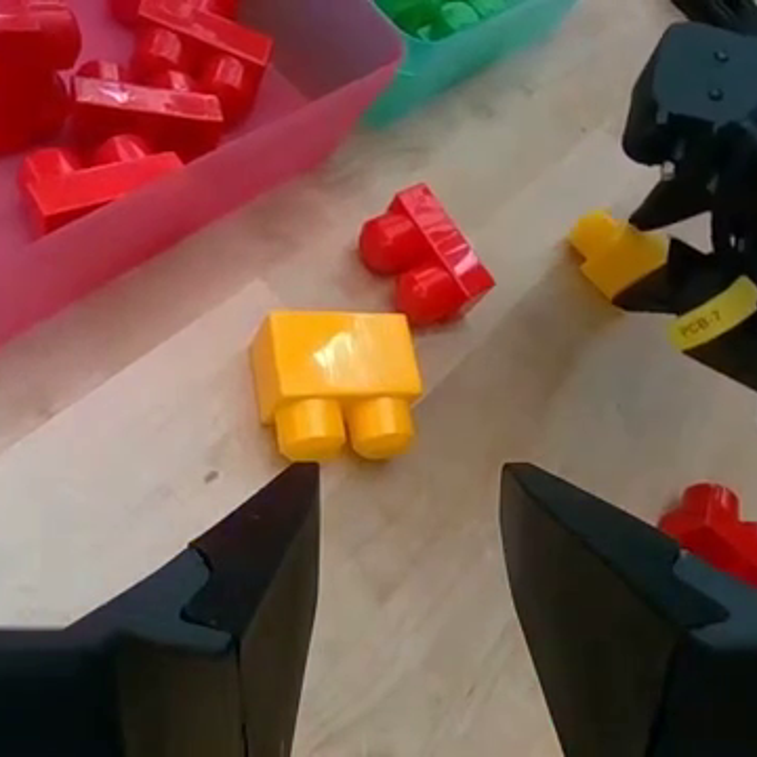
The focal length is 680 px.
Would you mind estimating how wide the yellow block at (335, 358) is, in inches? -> 2.8
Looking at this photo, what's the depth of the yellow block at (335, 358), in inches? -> 11.2
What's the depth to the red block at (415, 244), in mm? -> 334
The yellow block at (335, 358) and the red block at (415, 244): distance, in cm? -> 8.5
